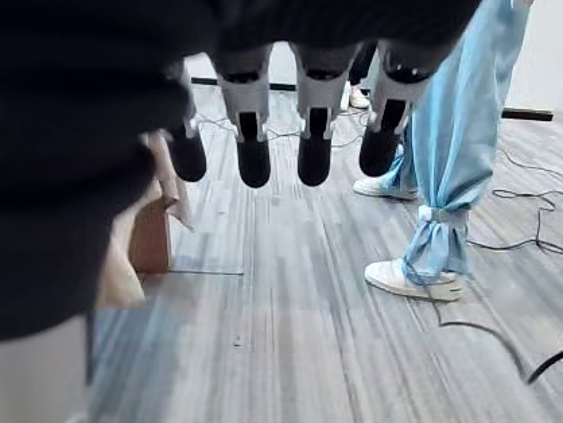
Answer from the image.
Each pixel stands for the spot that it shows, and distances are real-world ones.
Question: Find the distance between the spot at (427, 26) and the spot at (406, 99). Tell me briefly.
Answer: They're about 49 mm apart.

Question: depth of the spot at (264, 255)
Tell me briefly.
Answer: About 1182 mm from the camera.

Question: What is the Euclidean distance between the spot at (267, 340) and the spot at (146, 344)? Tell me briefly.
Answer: approx 249 mm

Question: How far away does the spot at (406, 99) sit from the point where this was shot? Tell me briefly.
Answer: Around 114 mm.

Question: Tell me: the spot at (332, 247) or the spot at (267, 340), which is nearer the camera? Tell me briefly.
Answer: The spot at (267, 340) is closest.

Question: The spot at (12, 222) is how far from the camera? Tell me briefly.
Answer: Close to 47 mm.

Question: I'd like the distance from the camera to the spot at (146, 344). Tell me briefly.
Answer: About 858 mm from the camera.

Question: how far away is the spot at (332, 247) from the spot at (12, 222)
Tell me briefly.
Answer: I get 1214 mm.

